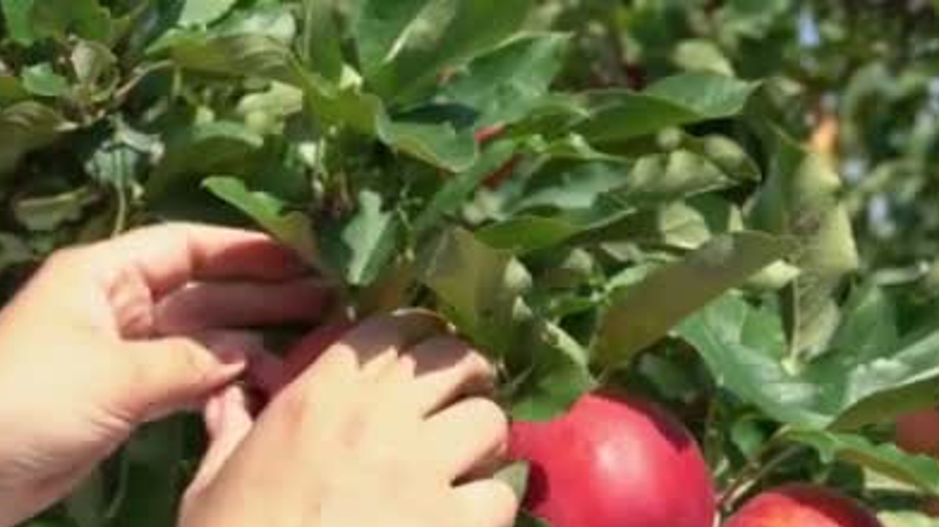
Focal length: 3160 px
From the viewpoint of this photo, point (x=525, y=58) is 1068 millimeters away.
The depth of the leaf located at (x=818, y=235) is 1104 millimeters.
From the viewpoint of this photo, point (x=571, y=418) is 1062 millimeters away.
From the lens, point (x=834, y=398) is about 1063 millimeters away.
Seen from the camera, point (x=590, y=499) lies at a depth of 1046 millimeters.
